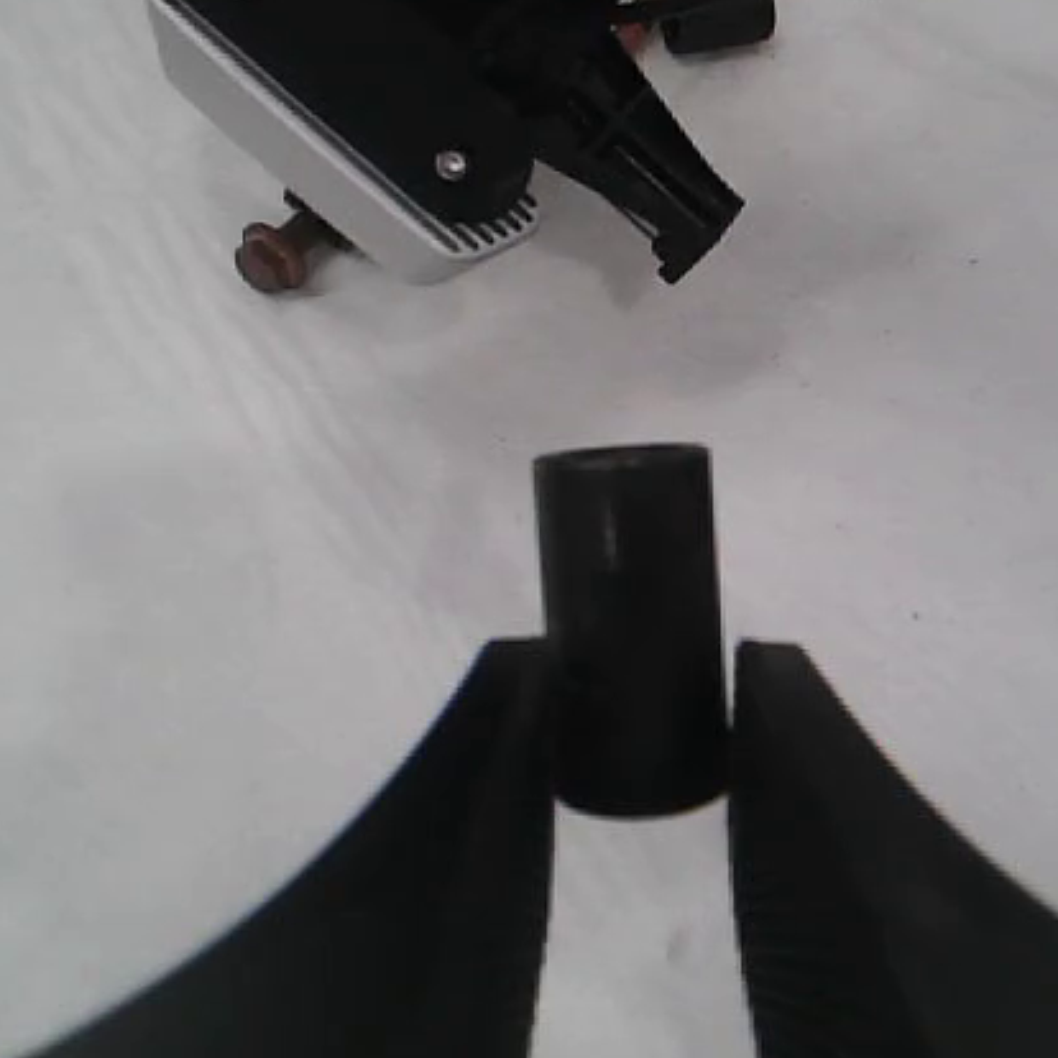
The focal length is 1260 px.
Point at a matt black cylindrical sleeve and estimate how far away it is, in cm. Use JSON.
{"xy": [627, 558], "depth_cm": 11.7}
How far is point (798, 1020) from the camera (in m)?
0.085
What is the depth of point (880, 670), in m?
0.355
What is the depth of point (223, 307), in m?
0.366
